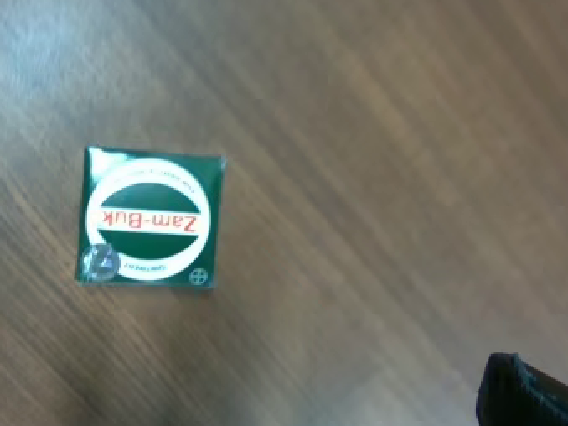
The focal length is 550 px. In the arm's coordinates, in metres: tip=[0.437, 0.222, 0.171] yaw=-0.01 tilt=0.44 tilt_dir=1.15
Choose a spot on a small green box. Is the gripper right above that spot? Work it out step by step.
Small green box: at (151, 192)
Going straight down, the gripper lands at: (155, 242)
Error right in the image ≈ -0.001 m
Error up in the image ≈ 0.023 m
Image right, in the arm's axes = (cos(yaw), sin(yaw)) = (cos(-0.01), sin(-0.01)) = (1.000, -0.010)
Image up, in the arm's axes = (-sin(yaw), cos(yaw)) = (0.010, 1.000)
Move = error right × image right + error up × image up = -0.001 × (1.000, -0.010) + 0.023 × (0.010, 1.000) = (-0.001, 0.023) m
Target = tip + move = (0.437, 0.222) + (-0.001, 0.023) = (0.436, 0.245) m
Length of the move = √((-0.001)² + 0.023²) = 0.023 m
Lined up (within 0.02 m)? 0.023 ≥ 0.02, so no
